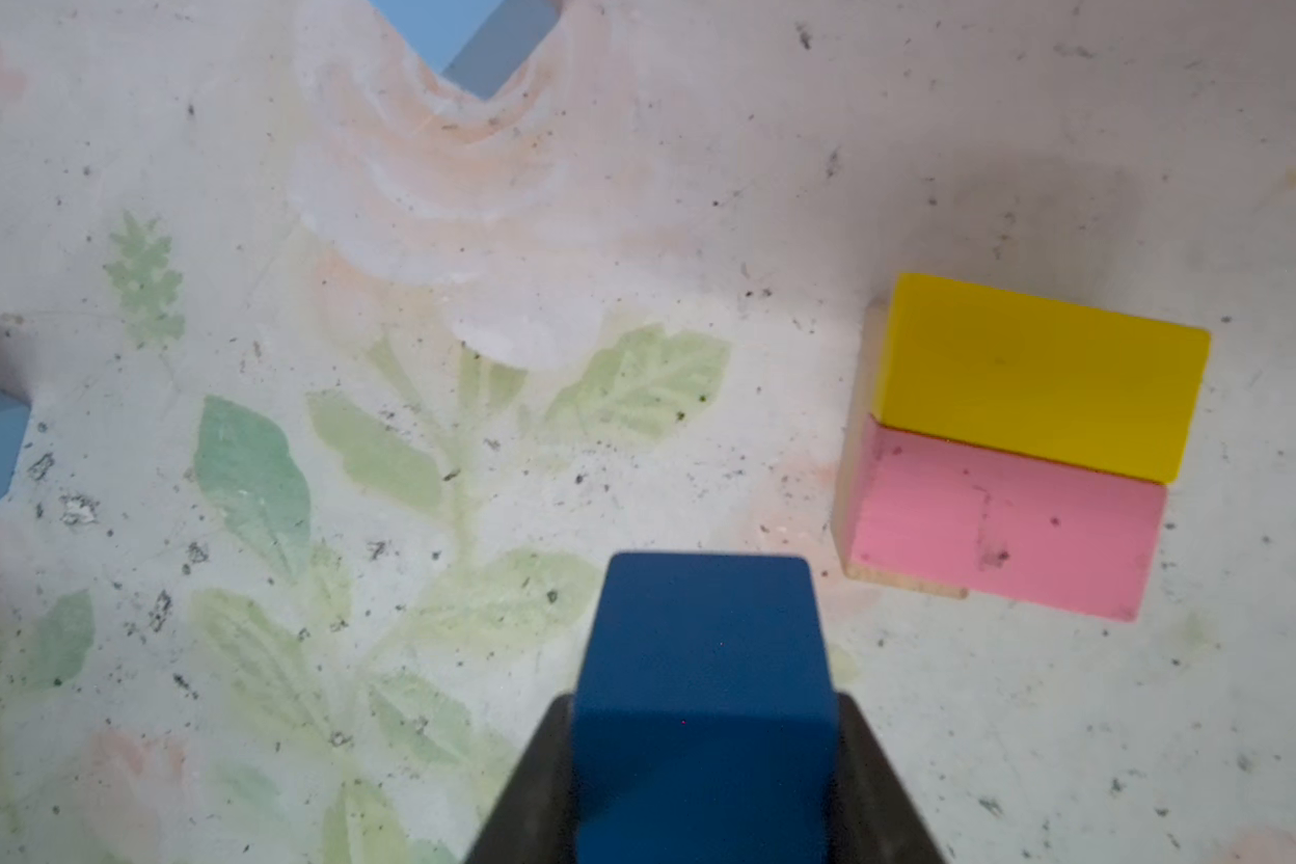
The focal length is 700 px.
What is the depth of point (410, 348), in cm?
19.5
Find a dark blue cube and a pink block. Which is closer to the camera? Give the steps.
Dark blue cube: pixel (703, 736), depth: about 7.7 cm
Pink block: pixel (1028, 529), depth: about 14.2 cm
Compare the depths: 7.7 < 14.2
Closer to the camera: dark blue cube
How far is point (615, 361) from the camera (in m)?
0.191
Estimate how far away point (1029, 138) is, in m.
0.178
